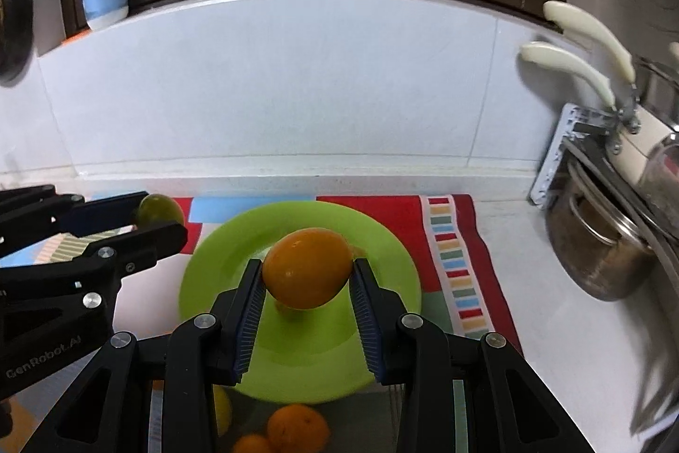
Which sits closer to the camera, the lime-green plate located at <307, 358> or the orange fruit located at <307, 267>, in this frame? the orange fruit
Width of the orange fruit located at <307, 267> please. No need to be exact. about 4 cm
